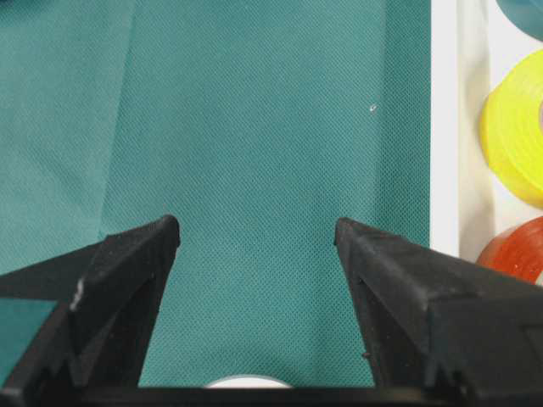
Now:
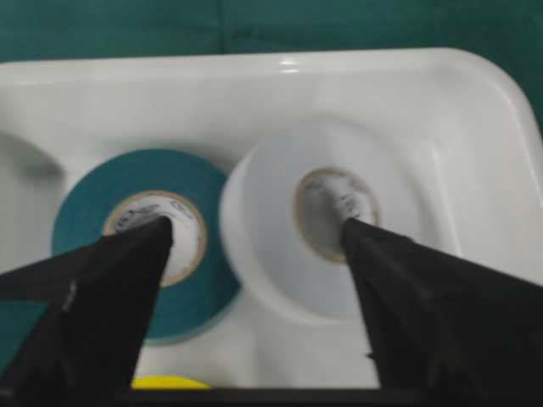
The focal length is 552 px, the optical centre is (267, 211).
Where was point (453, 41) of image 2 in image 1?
out of view
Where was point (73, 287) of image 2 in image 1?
on the gripper
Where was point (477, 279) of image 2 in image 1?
on the gripper
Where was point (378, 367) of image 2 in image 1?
on the gripper
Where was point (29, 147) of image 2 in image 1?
out of view
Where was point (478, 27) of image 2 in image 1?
out of view
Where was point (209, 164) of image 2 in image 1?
out of view
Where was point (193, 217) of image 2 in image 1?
out of view
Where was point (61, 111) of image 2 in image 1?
out of view
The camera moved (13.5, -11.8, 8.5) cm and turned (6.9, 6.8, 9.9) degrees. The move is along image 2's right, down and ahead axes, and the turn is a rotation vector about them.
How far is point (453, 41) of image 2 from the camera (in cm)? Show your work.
Match in image 1: out of view, so can't triangulate
Estimated depth ≈ 27.7 cm
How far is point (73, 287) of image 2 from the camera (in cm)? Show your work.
Match in image 1: it moves with the camera, so can't triangulate
Estimated depth ≈ 9.4 cm
